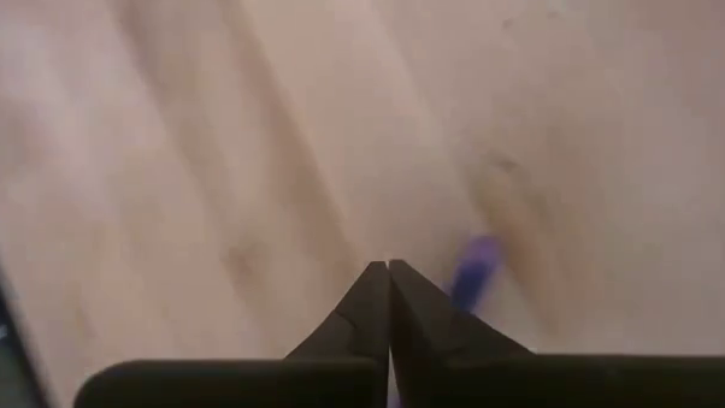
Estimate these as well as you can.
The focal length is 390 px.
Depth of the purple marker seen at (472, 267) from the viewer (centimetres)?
12.2 cm or so.
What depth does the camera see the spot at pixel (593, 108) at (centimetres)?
About 10.6 cm from the camera.
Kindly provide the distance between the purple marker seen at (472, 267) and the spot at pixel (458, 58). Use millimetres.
That's roughly 64 mm.
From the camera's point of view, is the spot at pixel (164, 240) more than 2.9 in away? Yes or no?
Yes
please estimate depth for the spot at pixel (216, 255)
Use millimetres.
The spot at pixel (216, 255) sits about 155 mm away.
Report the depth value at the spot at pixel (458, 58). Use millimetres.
I'd estimate 118 mm.
